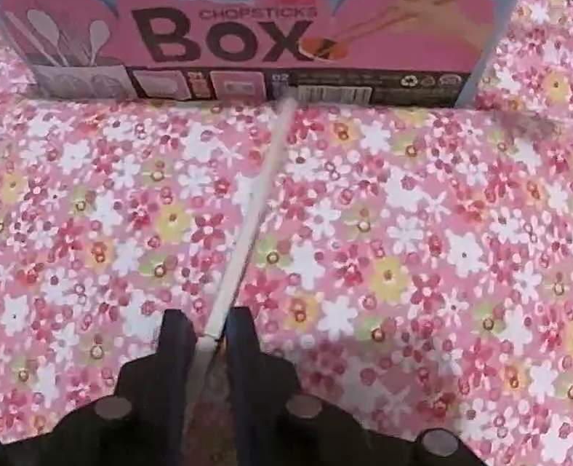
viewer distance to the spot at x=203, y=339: 12.7 centimeters
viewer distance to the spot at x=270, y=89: 15.2 centimeters
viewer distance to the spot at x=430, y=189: 14.0 centimeters
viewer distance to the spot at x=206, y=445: 11.7 centimeters
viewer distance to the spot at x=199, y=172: 14.6 centimeters
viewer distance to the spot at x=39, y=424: 11.9 centimeters
